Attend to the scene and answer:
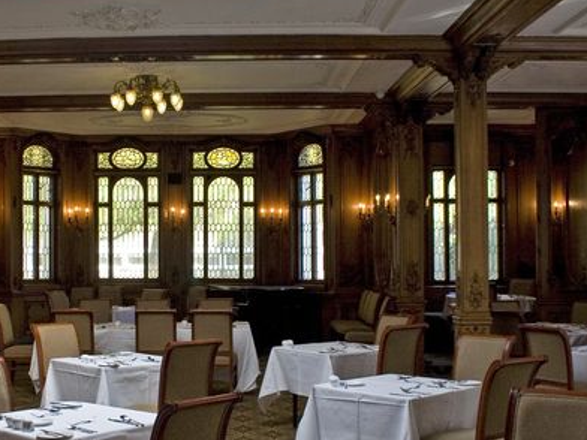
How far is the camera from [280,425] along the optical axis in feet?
27.1

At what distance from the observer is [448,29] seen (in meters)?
8.39

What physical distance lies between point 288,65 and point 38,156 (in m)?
6.79

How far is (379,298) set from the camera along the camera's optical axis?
12440mm

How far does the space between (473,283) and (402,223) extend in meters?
2.91

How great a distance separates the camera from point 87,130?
49.9 feet

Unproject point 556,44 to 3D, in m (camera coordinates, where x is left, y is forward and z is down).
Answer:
(-2.44, 8.73, -1.64)

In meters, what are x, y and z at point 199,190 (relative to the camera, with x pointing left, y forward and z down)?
(1.67, 15.93, -0.52)

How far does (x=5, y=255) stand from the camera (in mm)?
14140

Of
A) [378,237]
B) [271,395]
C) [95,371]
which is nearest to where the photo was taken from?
[95,371]

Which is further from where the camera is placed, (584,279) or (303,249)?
(303,249)

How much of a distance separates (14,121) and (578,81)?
8.36 metres

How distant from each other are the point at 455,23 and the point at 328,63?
2.08m

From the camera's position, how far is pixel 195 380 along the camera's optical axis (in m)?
6.34

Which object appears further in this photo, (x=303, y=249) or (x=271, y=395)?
(x=303, y=249)

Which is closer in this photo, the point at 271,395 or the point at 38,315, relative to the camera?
the point at 271,395

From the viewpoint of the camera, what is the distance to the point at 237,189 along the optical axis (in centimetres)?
1592

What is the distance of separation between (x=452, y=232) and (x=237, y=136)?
13.1 feet

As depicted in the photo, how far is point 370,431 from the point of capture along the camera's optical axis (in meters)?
5.59

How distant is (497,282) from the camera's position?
1512 cm

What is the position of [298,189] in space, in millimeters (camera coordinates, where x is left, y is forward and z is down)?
(-82, 15620, -528)

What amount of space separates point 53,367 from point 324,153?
8465mm

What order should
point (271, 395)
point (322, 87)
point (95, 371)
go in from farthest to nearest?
point (322, 87) → point (271, 395) → point (95, 371)
